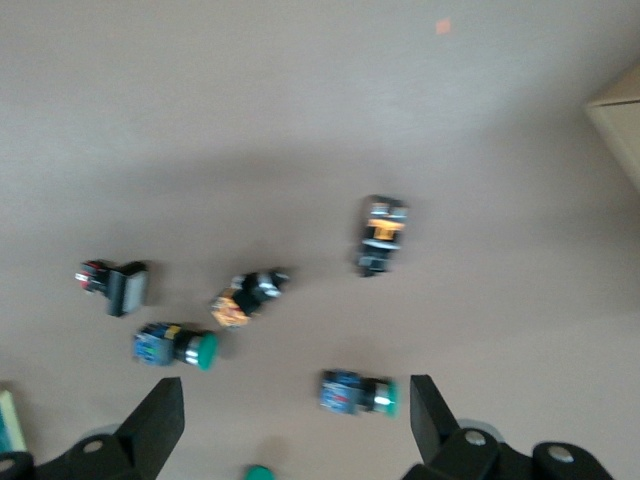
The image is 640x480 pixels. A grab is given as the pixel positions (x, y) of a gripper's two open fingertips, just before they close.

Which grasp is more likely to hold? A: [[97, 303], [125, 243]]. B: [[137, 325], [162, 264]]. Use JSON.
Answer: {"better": "A", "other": "slips"}

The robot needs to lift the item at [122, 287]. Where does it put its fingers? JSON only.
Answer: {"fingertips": [[114, 319], [130, 242]]}

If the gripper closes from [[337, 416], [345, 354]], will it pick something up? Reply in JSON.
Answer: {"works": true}

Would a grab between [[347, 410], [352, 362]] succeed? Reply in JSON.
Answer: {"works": true}

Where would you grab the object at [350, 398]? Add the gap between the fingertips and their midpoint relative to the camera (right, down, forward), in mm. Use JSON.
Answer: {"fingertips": [[318, 392], [400, 389]], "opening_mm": 89, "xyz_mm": [40, 163, 420]}

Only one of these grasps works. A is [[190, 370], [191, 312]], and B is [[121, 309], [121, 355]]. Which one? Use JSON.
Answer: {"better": "A", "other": "misses"}

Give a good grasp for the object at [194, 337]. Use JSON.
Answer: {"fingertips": [[179, 364], [180, 317]]}

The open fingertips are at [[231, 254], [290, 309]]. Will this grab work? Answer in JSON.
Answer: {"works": true}

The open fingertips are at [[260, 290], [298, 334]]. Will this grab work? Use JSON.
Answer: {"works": false, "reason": "finger_hits_object"}

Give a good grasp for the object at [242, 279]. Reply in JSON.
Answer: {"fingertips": [[230, 268], [270, 310]]}

